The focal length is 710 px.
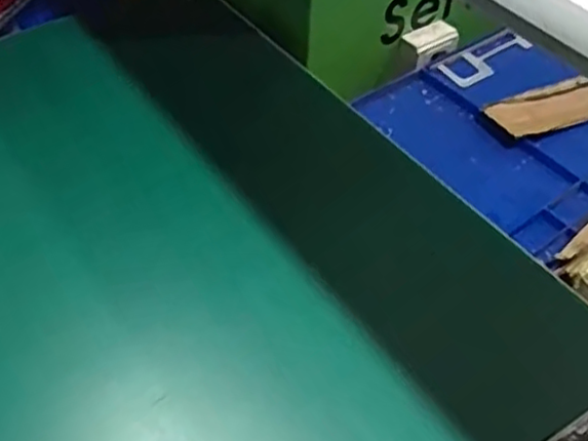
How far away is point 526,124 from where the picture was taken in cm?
85.1

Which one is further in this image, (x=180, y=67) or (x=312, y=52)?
(x=312, y=52)

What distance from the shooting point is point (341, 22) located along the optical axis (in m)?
0.923

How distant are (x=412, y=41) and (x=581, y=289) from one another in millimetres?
488

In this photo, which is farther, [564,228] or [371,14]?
[371,14]

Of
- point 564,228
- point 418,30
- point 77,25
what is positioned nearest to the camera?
point 564,228

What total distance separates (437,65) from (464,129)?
5.30 inches

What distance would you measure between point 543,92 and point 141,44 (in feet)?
1.641

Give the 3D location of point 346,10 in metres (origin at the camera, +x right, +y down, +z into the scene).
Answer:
(0.068, -0.272, 0.912)

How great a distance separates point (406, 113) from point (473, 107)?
86mm

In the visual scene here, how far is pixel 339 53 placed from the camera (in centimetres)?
96.6

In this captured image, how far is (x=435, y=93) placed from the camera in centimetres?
90.8

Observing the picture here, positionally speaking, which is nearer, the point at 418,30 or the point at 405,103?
the point at 405,103

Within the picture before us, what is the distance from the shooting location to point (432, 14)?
1014 millimetres

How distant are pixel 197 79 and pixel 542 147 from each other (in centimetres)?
41.6

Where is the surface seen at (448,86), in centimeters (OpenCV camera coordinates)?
(20.2, -17.4, 91.5)

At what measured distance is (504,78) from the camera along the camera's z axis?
939 millimetres

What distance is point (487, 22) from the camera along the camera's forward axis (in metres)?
1.039

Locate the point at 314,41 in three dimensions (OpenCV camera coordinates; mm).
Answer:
(27, -234, 922)

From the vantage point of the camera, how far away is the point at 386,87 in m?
0.909

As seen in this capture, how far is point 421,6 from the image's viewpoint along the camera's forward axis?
0.994 meters

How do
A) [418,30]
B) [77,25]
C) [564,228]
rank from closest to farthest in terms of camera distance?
[564,228]
[77,25]
[418,30]

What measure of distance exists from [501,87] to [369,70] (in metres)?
0.192
